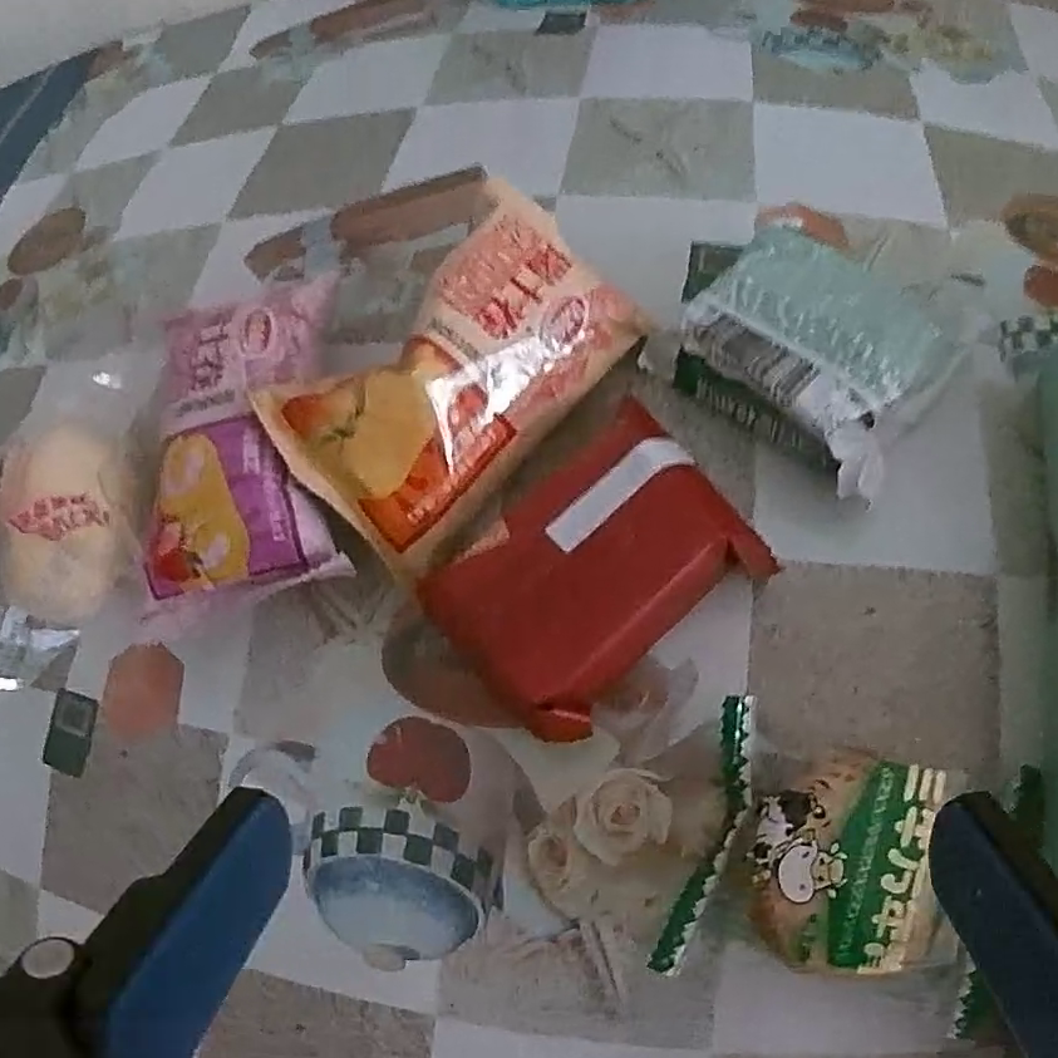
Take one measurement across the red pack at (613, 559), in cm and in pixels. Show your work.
Real size ≈ 6.7 cm
Opposite edges: (479, 677), (707, 478)
Size in the image = √((707 - 479)² + (677 - 478)²) = 303 px
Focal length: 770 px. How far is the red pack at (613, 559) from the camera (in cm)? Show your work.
Distance from the camera = focal length · real size / size in the image = 770 · 6.7 / 303 = 17.0 cm
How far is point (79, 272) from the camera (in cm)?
25.8
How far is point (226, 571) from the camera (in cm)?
17.6
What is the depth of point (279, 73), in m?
0.293
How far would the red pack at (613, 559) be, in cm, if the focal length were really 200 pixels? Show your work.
Distance from the camera = focal length · real size / size in the image = 200 · 6.7 / 303 = 4.4 cm
